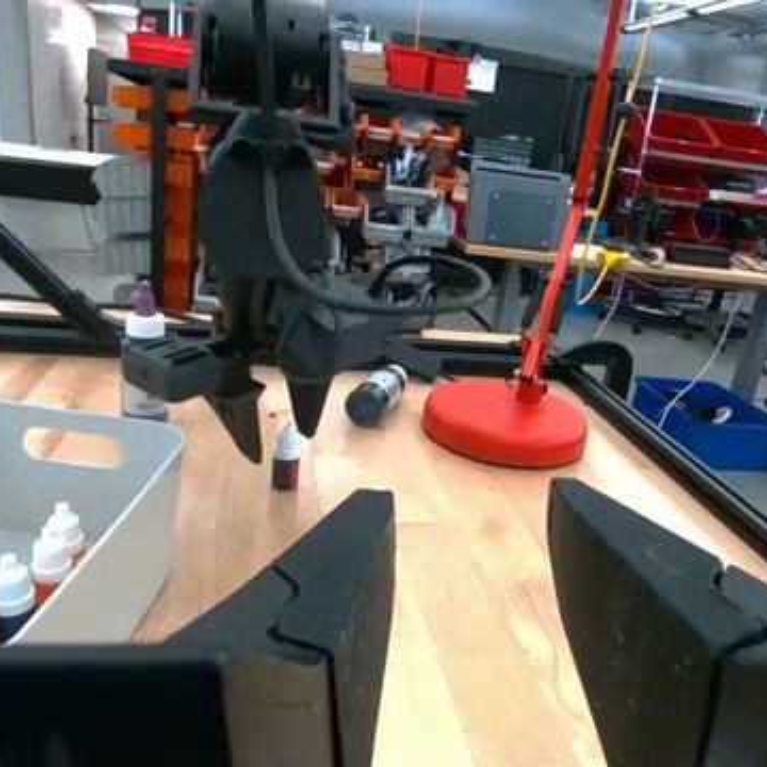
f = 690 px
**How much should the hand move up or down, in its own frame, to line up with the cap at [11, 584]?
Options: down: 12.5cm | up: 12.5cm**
down: 12.5cm

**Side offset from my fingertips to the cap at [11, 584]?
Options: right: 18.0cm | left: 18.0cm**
left: 18.0cm

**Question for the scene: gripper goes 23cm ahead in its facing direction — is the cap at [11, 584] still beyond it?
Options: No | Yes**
No

